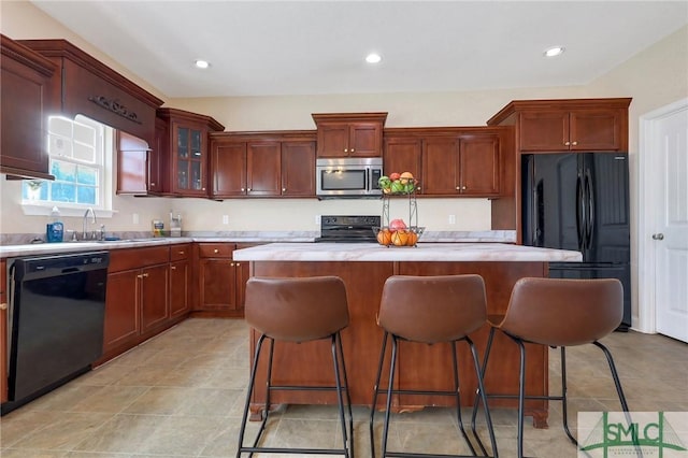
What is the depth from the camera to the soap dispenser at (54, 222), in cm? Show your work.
Edges: (55, 206), (55, 242)
Actual size across the view ~ 28.1 cm
Size in the image = 242 - 206 = 36 px
Focal length ~ 330 px
Distance from the camera = focal length * actual size / size in the image = 330 * 28.1 / 36 = 257.6 cm
